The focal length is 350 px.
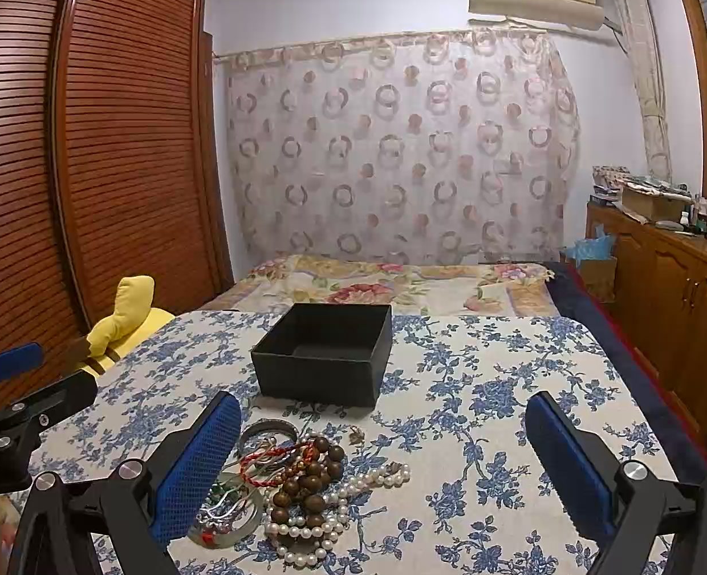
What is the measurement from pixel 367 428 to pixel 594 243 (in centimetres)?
186.6

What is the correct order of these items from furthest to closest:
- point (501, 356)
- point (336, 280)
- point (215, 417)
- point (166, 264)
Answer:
point (336, 280), point (166, 264), point (501, 356), point (215, 417)

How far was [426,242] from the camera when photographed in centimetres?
223.3

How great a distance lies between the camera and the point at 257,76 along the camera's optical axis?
2.03 meters

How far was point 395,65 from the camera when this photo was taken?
6.130ft

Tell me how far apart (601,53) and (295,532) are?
274.6 centimetres

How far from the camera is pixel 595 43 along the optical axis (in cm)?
149.0

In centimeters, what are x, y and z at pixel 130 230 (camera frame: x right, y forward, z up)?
(-73.6, 97.6, 19.1)

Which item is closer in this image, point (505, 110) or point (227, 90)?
point (505, 110)

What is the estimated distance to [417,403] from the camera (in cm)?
33.7

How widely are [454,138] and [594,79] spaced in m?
1.11

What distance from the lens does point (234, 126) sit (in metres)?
2.19

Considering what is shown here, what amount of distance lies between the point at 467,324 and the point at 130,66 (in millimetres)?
1274

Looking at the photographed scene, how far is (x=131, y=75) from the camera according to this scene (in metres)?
0.85

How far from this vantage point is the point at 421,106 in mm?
1941

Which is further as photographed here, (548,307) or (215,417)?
(548,307)

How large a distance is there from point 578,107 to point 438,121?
37.78 inches

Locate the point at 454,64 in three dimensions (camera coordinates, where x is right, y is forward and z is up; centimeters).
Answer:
(58.9, 179.3, 139.0)

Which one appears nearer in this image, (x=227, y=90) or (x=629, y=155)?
(x=629, y=155)

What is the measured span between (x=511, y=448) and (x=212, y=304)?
120.8cm

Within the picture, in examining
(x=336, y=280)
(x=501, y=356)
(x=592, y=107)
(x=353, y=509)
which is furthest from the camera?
(x=592, y=107)

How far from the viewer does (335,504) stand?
9.05 inches

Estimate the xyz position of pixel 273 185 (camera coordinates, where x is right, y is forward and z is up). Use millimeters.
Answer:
(-548, 2289, 691)
